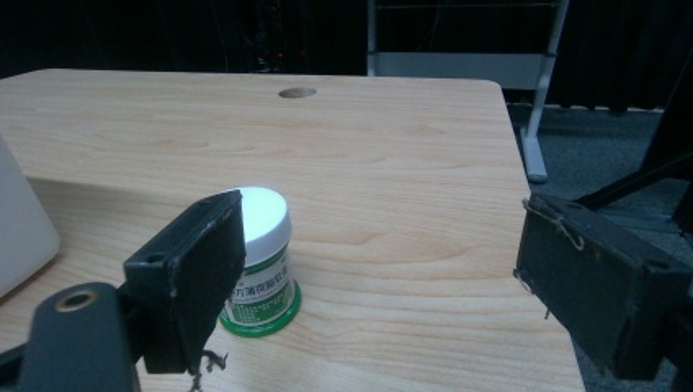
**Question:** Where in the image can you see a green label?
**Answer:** (263, 276)

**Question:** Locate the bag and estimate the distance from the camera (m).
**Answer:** Not visible

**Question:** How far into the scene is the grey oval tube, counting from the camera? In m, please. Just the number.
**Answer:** No grey oval tube visible

